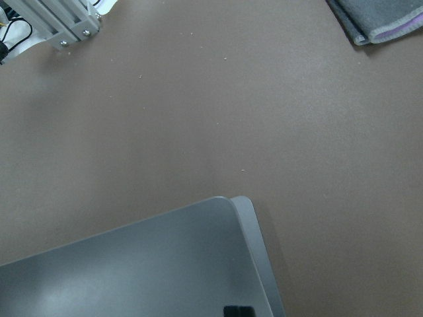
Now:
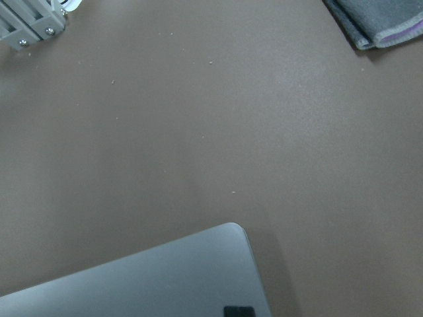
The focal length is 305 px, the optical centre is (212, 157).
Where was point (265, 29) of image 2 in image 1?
[274, 28]
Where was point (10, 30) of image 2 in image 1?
[53, 33]
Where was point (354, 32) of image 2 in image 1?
[352, 29]
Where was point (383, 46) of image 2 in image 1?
[378, 42]
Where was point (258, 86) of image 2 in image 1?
[266, 78]
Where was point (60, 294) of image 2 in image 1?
[98, 253]
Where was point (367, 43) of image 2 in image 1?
[363, 39]
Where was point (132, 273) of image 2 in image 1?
[157, 235]
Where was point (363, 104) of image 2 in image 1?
[358, 93]
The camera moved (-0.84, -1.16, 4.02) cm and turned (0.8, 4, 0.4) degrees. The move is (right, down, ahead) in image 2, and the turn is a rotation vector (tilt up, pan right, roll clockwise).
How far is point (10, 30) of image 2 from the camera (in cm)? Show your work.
Same point in image 1: (53, 33)
Lens distortion: small
Without the rotation = (53, 33) rotated by (-0.8, -4, -0.4) degrees = (25, 34)
Disparity in x = 25 - 10 = 15 px
Pixels from centre = 25 - 212 = -187 px
Depth = (focal length * move right - pixels from centre * move ahead) / disparity = (305 * (-0.84) - (-187) * 4.02) / 15 = (-256.2 - (-751.74)) / 15 = 495.54 / 15 = 33.0 cm
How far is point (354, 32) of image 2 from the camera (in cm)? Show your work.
Same point in image 1: (352, 29)
Lens distortion: small
Without the rotation = (352, 29) rotated by (-0.8, -4, -0.4) degrees = (325, 37)
Disparity in x = 325 - 354 = -29 px
Pixels from centre = 325 - 212 = 113 px
Depth = (focal length * move right - pixels from centre * move ahead) / disparity = (305 * (-0.84) - 113 * 4.02) / (-29) = (-256.2 - 454.26) / (-29) = -710.46 / (-29) = 24.5 cm
